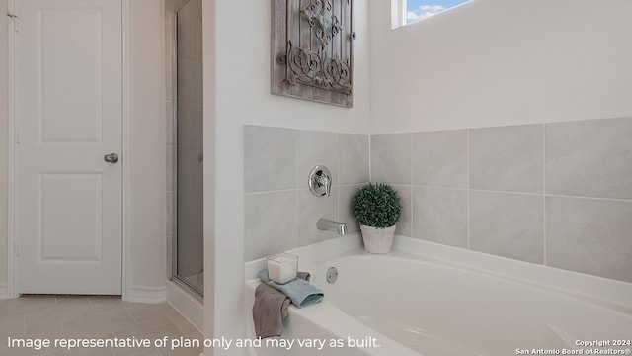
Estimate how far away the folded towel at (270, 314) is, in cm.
106.8
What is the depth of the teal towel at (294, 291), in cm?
109.5
